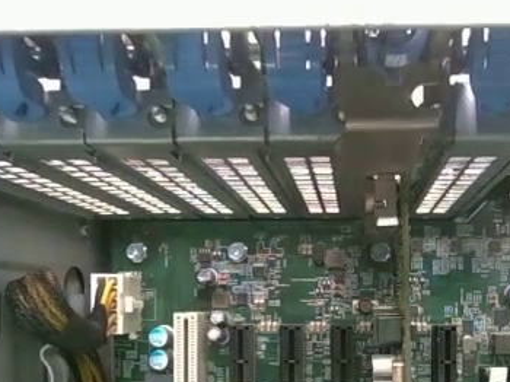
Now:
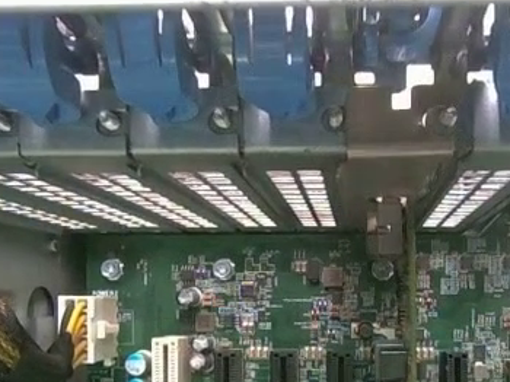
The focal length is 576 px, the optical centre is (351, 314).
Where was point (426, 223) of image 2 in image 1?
[419, 209]
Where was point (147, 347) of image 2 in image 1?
[169, 322]
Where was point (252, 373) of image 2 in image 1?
[263, 346]
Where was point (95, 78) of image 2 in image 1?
[147, 80]
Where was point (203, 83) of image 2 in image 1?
[236, 84]
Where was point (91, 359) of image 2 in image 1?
[120, 330]
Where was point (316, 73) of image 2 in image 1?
[328, 76]
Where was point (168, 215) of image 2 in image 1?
[192, 200]
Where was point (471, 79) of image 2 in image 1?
[453, 81]
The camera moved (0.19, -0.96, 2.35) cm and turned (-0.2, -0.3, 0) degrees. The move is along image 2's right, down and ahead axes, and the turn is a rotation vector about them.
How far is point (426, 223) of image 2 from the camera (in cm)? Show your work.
Same point in image 1: (419, 209)
Lens distortion: small
With the camera's turn undone = (419, 209) rotated by (0.2, 0.3, 0) degrees = (422, 207)
Disparity in y = 207 - 223 = -16 px
Pixels from centre = 207 - 314 = -107 px
Depth = (focal length * move down - pixels from centre * move ahead) / disparity = (576 * (-0.96) - (-107) * 2.35) / (-16) = (-552.96 - (-251.45)) / (-16) = -301.51 / (-16) = 18.8 cm
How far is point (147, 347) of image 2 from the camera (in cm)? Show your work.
Same point in image 1: (169, 322)
Lens distortion: small
With the camera's turn undone = (169, 322) rotated by (0.2, 0.3, 0) degrees = (172, 320)
Disparity in y = 320 - 347 = -27 px
Pixels from centre = 320 - 314 = 6 px
Depth = (focal length * move down - pixels from centre * move ahead) / disparity = (576 * (-0.96) - 6 * 2.35) / (-27) = (-552.96 - 14.1) / (-27) = -567.06 / (-27) = 21.0 cm
